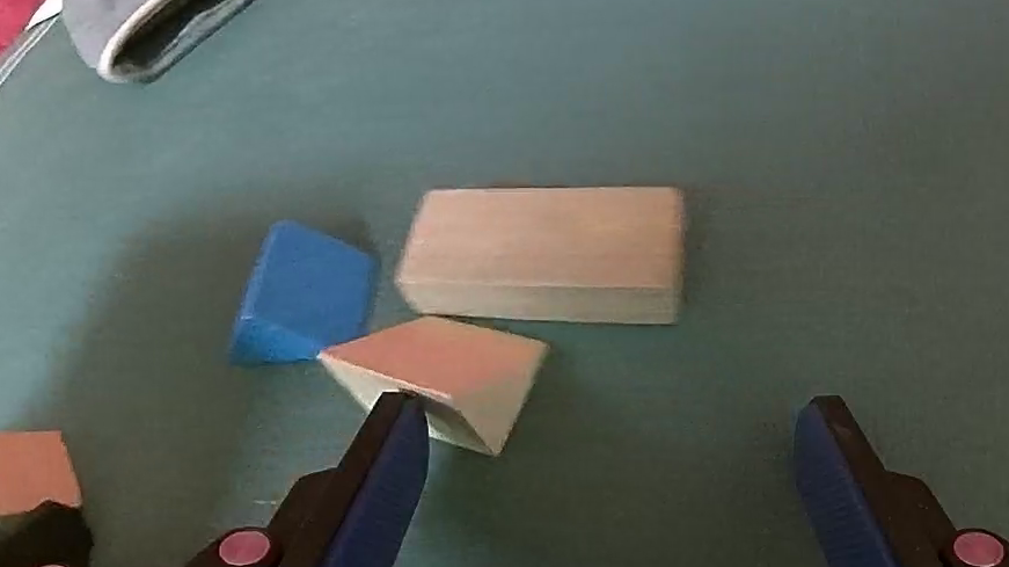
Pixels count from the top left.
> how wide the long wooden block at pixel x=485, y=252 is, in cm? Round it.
3 cm.
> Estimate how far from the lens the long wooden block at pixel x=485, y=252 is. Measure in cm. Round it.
15 cm.
